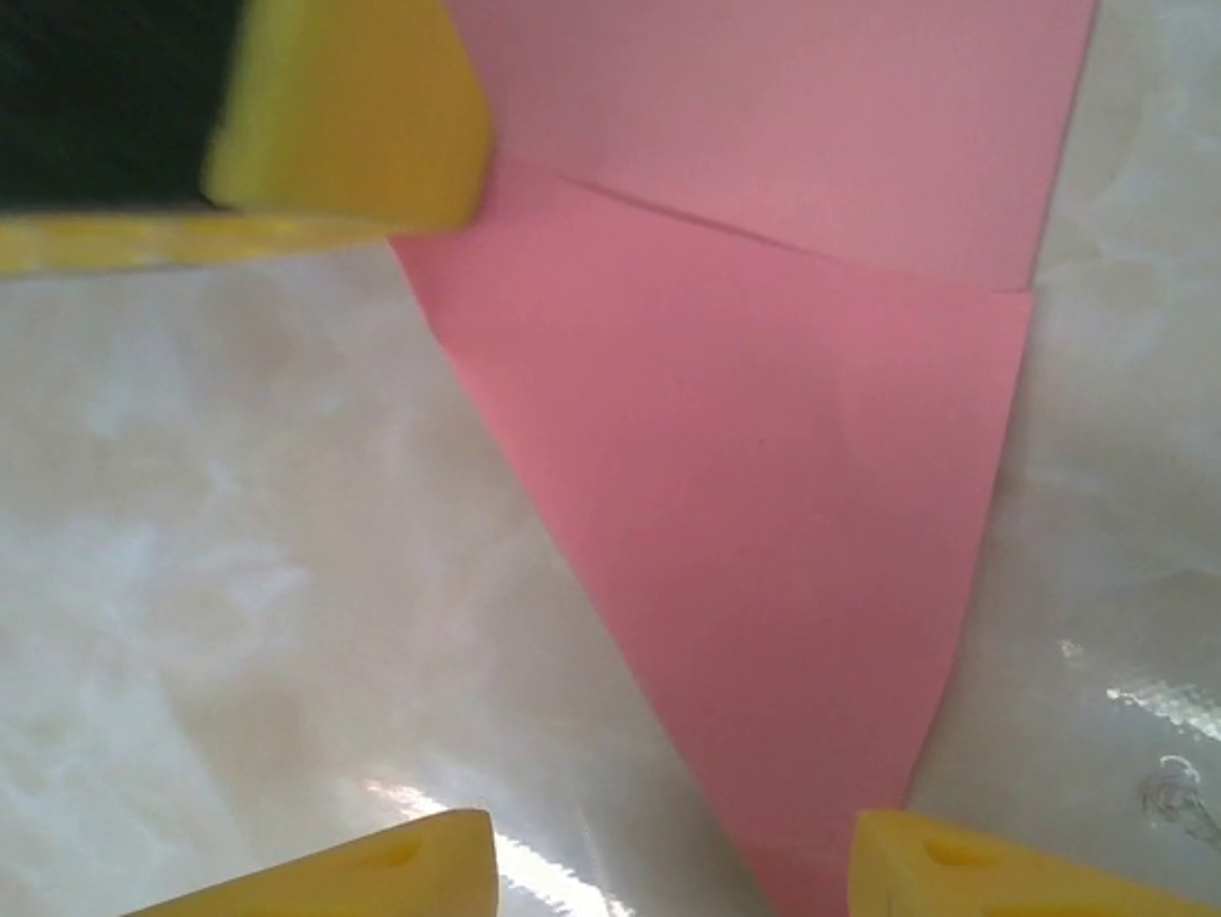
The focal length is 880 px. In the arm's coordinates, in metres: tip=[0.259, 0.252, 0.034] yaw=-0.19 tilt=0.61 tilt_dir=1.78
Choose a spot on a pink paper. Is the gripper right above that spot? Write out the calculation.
Pink paper: at (871, 119)
Going straight down, the gripper lands at: (721, 803)
Error right in the image ≈ 0.022 m
Error up in the image ≈ 0.091 m
Image right, in the arm's axes = (cos(yaw), sin(yaw)) = (cos(-0.19), sin(-0.19)) = (0.982, -0.189)
Image up, in the arm's axes = (-sin(yaw), cos(yaw)) = (0.189, 0.982)
Move = error right × image right + error up × image up = 0.022 × (0.982, -0.189) + 0.091 × (0.189, 0.982) = (0.039, 0.085) m
New position = tip + move = (0.259, 0.252) + (0.039, 0.085) = (0.298, 0.337) m
Length of the move = √(0.039² + 0.085²) = 0.094 m
Lined up (within 0.02 m)? 0.094 ≥ 0.02, so no
